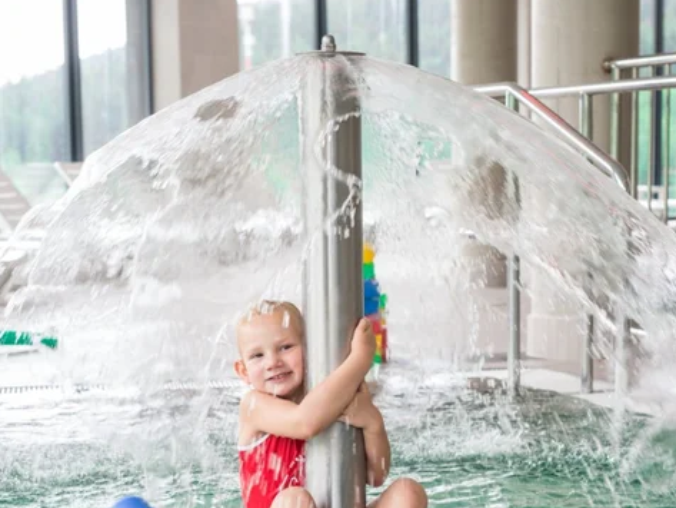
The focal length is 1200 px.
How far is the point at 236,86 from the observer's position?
2174 mm

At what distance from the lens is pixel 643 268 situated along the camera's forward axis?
462 cm

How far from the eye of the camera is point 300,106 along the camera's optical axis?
195cm

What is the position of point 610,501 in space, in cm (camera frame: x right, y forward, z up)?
(83, 365, -75)

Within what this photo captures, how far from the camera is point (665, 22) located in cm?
2122

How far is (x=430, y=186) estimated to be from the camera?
116 inches

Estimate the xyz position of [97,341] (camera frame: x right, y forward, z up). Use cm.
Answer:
(-140, 693, -51)

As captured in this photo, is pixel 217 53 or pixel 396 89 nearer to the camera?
pixel 396 89

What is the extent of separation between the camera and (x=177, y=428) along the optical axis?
15.7 feet

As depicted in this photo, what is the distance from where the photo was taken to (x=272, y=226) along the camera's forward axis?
10.5 ft

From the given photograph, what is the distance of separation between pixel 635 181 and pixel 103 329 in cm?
339

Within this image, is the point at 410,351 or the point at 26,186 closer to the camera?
the point at 410,351

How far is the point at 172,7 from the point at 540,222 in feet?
32.3

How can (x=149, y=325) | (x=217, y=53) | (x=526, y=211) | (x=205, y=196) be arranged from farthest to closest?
(x=217, y=53), (x=526, y=211), (x=205, y=196), (x=149, y=325)

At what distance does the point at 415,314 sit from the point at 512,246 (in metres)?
4.27

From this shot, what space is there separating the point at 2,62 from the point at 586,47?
1061 centimetres

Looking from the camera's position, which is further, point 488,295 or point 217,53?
point 217,53

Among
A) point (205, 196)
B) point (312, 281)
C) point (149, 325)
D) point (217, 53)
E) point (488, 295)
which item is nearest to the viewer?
point (312, 281)

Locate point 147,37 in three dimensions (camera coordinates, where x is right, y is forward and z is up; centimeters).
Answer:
(-242, 1521, 275)

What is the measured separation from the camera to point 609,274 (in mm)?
4699

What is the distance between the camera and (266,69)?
6.94ft

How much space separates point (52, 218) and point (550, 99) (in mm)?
4229

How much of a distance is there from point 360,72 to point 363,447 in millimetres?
612
